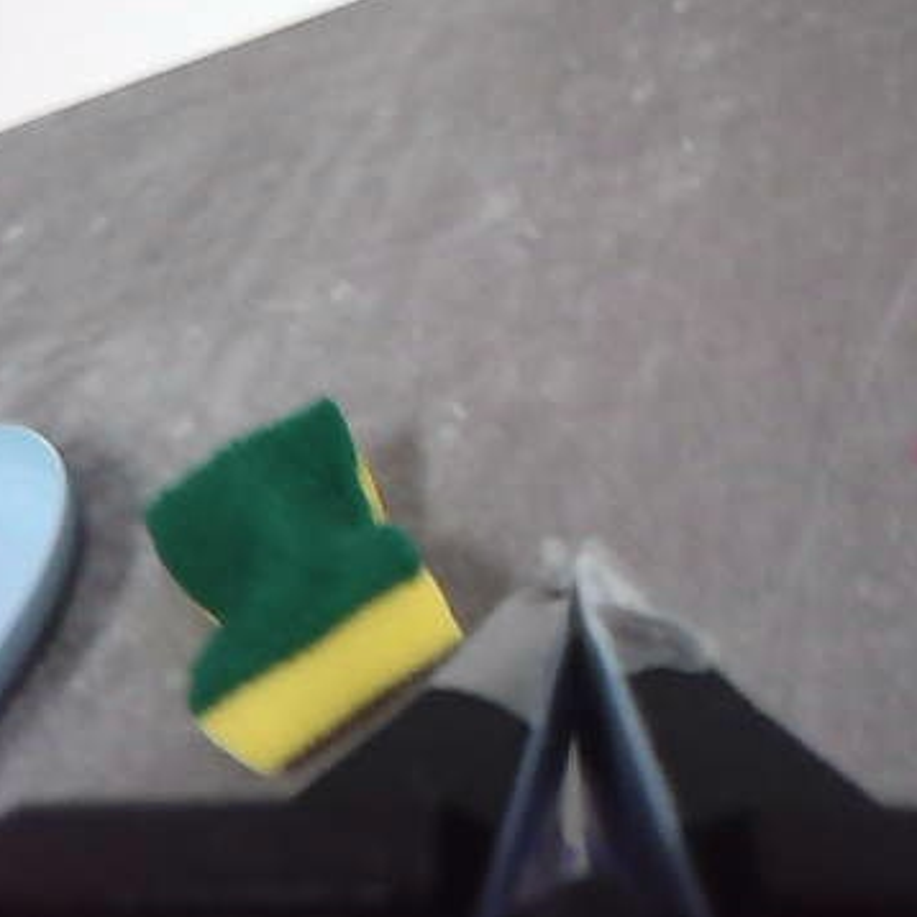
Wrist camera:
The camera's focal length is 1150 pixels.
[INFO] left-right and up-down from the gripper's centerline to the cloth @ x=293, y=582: Left 2.9 inches, down 3.7 inches.
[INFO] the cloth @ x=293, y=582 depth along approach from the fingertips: 5.8 inches.
